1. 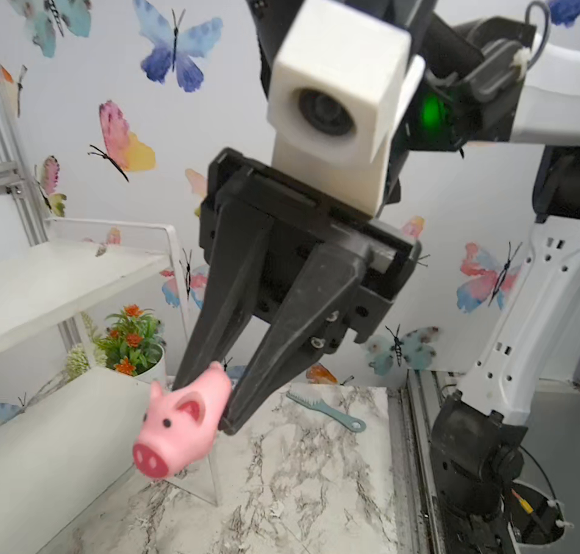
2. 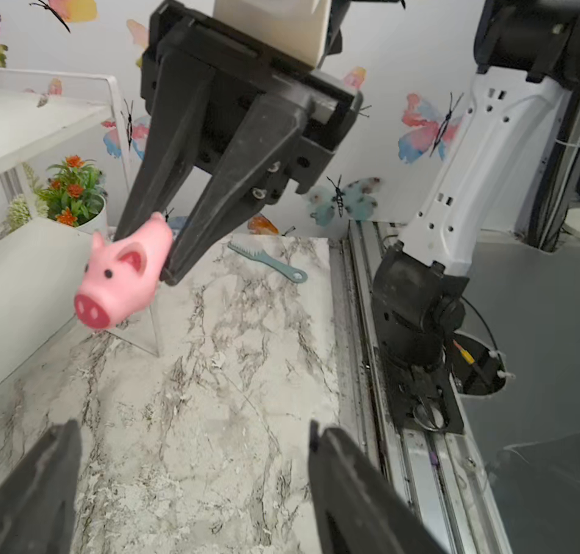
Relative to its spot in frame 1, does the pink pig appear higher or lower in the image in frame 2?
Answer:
higher
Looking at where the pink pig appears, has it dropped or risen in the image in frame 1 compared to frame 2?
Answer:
dropped
